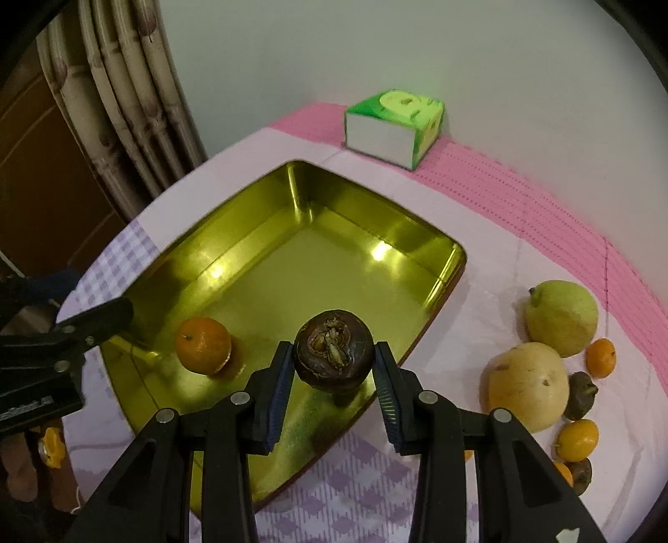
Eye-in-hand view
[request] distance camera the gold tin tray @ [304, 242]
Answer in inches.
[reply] about 8.9 inches
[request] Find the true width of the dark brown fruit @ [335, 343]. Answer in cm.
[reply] about 3.5 centimetres
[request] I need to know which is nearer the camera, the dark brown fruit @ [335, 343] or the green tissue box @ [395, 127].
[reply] the dark brown fruit
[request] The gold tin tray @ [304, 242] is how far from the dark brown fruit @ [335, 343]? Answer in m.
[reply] about 0.136 metres
